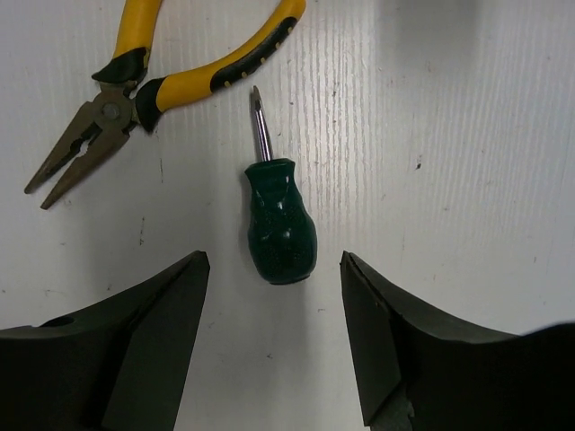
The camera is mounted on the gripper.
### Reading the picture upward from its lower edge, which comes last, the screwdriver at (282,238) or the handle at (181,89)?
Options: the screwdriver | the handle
the handle

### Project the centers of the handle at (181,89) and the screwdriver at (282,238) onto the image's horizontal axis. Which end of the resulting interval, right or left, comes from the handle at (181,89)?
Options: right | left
left

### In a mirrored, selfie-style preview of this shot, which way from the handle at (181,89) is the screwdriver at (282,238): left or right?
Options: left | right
left

